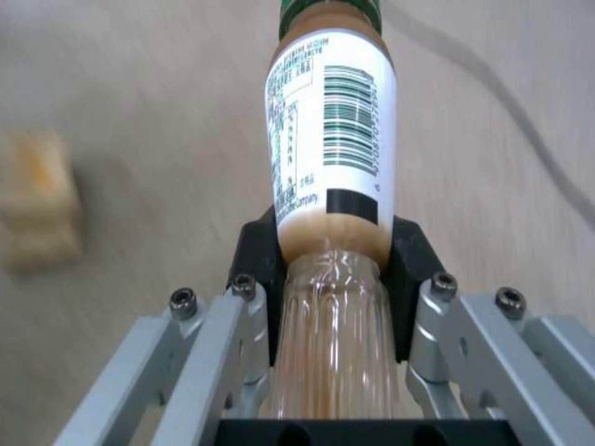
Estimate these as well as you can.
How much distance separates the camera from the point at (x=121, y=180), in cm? Depth: 50.5 cm.
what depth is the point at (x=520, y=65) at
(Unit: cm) Looks like 73.8 cm.
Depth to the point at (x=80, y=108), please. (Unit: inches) About 23.6 in from the camera.
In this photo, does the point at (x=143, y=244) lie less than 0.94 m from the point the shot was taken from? Yes.
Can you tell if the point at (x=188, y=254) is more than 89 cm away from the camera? No.
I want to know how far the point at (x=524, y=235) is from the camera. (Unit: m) 0.467 m.
